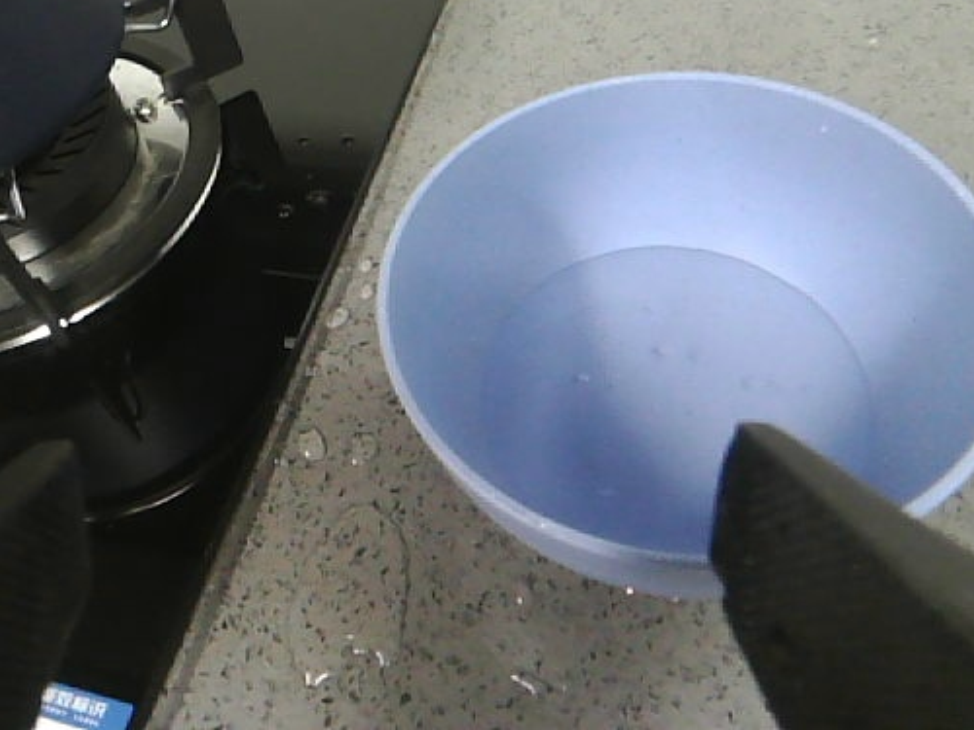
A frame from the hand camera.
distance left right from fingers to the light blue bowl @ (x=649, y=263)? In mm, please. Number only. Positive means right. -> 79
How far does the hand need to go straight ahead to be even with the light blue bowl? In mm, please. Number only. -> 185
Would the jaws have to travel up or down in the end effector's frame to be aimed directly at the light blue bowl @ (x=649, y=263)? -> down
